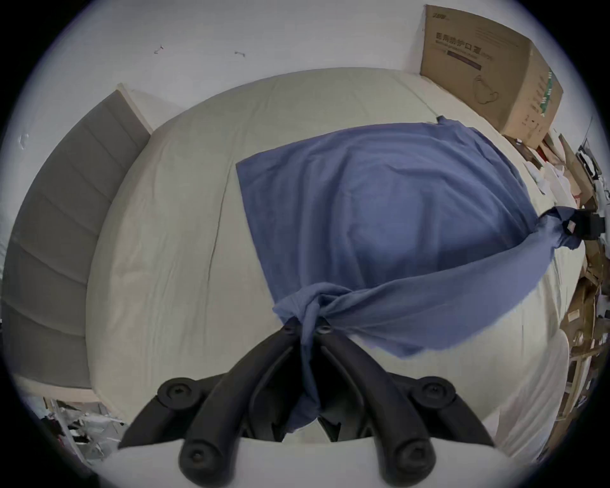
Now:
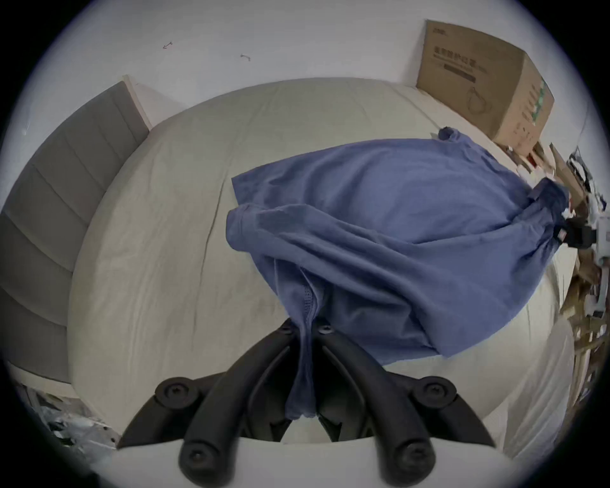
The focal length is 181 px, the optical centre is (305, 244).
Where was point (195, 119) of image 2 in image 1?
[193, 123]
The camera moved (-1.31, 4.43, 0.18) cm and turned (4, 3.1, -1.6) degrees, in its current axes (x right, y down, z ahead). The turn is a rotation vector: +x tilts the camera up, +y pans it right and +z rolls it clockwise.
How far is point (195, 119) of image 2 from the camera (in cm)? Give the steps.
Match in image 1: (193, 123)
Lens distortion: too large to triangulate
Depth ≈ 46.6 cm
